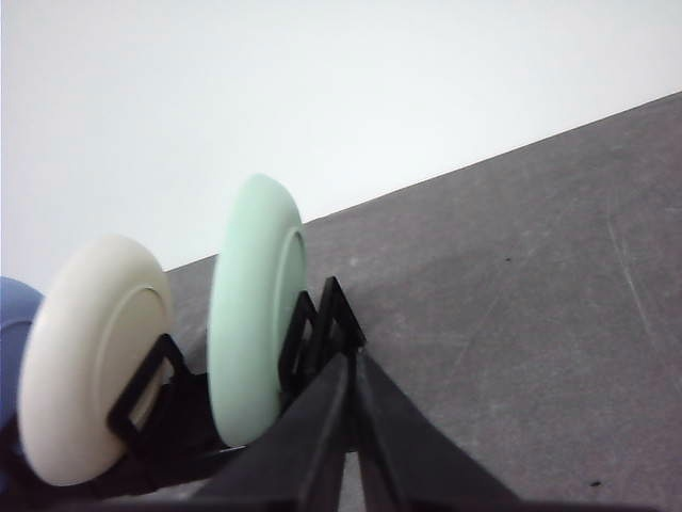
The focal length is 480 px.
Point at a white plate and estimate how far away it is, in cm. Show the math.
Pixel: (104, 309)
Endpoints: (43, 479), (134, 241)
Span in pixels = √((134 − 43)² + (479 − 241)²) = 255 px
Actual span ≈ 18.3 cm
Distance from the camera = focal length × actual span / span in pixels = 480 × 18.3 / 255 = 34.4 cm
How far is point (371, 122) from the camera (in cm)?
71.1
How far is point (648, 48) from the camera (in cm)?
63.5
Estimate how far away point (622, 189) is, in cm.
50.4
